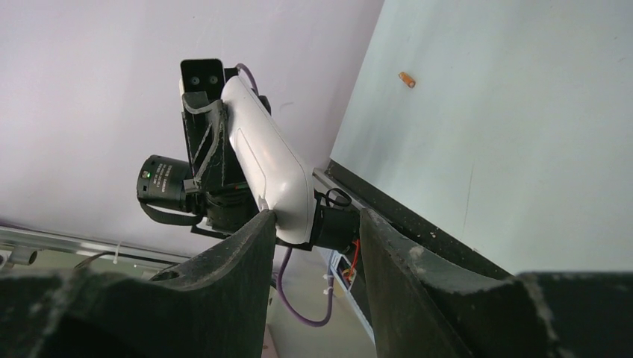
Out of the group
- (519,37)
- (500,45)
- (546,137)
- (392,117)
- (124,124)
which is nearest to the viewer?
(546,137)

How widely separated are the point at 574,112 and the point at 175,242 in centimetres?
73.9

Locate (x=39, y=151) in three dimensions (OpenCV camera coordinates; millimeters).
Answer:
(-545, -56, 619)

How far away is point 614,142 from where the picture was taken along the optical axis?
0.207 meters

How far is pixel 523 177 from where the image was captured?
0.857ft

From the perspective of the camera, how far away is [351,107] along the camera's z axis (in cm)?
68.0

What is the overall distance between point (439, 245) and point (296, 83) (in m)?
0.518

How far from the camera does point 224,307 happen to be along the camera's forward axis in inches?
2.68

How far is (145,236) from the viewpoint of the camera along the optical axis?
27.89 inches

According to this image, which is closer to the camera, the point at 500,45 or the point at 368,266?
the point at 368,266

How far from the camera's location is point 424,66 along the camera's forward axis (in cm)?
44.9

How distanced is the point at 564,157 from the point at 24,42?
2.709 ft

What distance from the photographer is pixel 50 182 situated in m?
0.635

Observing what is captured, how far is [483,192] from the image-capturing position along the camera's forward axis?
296 mm

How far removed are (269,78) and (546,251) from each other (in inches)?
24.32

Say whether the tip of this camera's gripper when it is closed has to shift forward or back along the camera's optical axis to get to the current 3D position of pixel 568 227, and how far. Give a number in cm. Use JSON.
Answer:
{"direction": "forward", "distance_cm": 7.0}

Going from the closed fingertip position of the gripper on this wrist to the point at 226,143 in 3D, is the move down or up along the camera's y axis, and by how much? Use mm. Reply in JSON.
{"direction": "up", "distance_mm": 42}

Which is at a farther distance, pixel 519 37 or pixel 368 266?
pixel 519 37

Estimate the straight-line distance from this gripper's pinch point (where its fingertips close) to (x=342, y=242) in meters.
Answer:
0.328

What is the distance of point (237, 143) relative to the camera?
0.188 meters

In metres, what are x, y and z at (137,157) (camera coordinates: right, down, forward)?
(-0.381, -0.048, 0.669)

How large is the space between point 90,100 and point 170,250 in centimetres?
35.3

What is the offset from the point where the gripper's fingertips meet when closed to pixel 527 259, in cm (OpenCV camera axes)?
(15.8, 4.3, 9.0)

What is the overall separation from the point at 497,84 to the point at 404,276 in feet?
1.012

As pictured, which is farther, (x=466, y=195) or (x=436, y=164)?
(x=436, y=164)

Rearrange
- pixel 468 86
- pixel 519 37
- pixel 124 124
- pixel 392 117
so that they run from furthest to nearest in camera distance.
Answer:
pixel 124 124, pixel 392 117, pixel 468 86, pixel 519 37

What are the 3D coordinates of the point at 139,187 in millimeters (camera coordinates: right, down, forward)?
(-188, 7, 334)
